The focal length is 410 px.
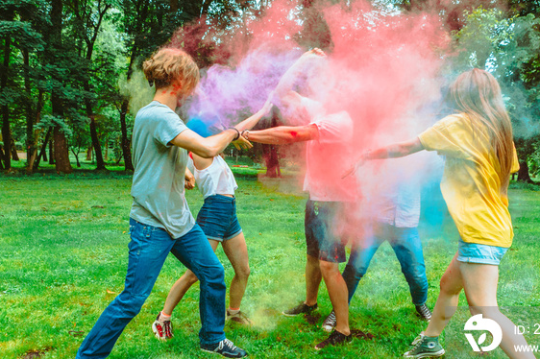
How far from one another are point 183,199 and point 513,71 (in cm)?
2008

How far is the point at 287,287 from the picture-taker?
5.12m

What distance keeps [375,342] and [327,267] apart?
0.86 m

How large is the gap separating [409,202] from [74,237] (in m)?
6.42

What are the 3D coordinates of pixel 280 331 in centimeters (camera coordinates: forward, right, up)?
(385, 10, -143)

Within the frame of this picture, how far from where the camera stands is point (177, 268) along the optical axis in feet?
19.1

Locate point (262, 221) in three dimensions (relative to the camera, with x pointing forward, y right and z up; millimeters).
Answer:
(10107, -168, -1026)

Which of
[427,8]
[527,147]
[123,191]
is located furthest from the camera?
[527,147]

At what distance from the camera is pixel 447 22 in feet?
37.2

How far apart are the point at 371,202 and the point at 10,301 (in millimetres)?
3997

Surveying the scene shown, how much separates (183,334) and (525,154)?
83.6 feet

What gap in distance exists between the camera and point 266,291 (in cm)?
499

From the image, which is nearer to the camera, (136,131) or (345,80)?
(136,131)

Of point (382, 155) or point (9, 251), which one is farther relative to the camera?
point (9, 251)

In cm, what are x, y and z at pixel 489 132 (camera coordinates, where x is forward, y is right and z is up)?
(267, 145, 31)

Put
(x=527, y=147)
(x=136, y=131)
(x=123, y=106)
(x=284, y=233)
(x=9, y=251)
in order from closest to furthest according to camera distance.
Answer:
(x=136, y=131)
(x=9, y=251)
(x=284, y=233)
(x=527, y=147)
(x=123, y=106)

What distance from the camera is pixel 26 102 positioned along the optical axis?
23.0 meters

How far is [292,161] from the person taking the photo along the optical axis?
19.0ft

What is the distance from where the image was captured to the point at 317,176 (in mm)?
3489

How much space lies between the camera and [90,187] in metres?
17.7

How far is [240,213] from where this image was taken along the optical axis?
11.3 m

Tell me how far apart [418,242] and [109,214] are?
885cm

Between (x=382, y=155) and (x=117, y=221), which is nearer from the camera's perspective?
(x=382, y=155)
